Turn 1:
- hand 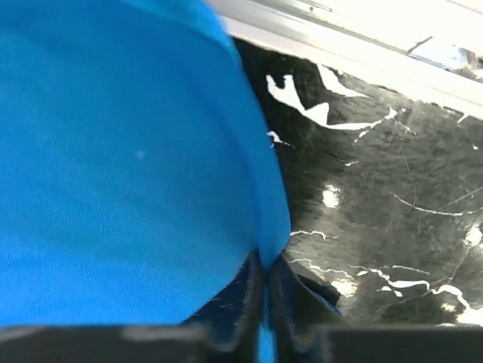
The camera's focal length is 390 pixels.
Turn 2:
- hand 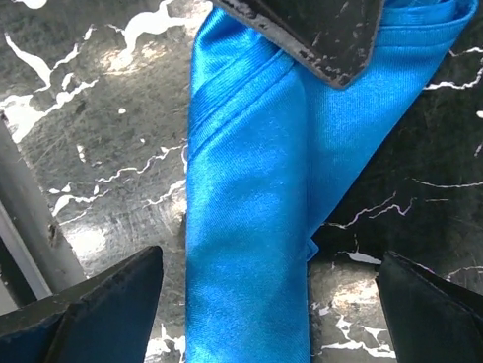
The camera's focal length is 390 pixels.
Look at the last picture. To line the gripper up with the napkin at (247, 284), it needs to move 0.6 centimeters left.
